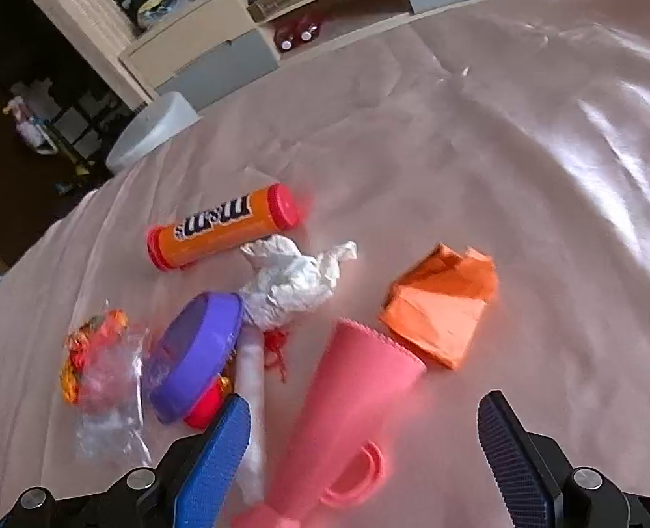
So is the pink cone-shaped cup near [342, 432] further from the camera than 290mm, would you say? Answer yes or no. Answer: no
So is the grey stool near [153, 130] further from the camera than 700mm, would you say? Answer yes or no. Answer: yes
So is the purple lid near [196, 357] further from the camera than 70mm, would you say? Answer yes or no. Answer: yes
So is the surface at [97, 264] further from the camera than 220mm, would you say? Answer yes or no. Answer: yes
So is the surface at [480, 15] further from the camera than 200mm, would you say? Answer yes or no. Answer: yes
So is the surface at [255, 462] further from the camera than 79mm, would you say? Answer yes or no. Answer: yes
